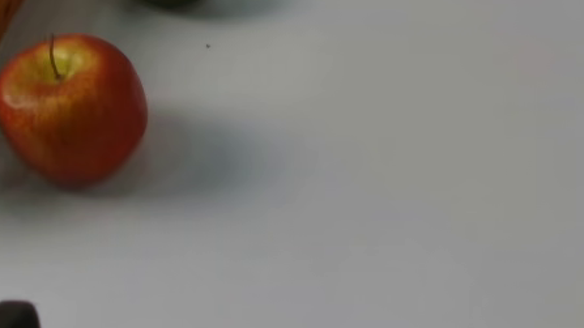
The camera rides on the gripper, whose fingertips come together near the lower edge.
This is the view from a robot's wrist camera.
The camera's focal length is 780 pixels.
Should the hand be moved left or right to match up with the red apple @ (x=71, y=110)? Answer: left
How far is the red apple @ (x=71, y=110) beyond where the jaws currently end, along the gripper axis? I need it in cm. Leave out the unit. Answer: 28.8
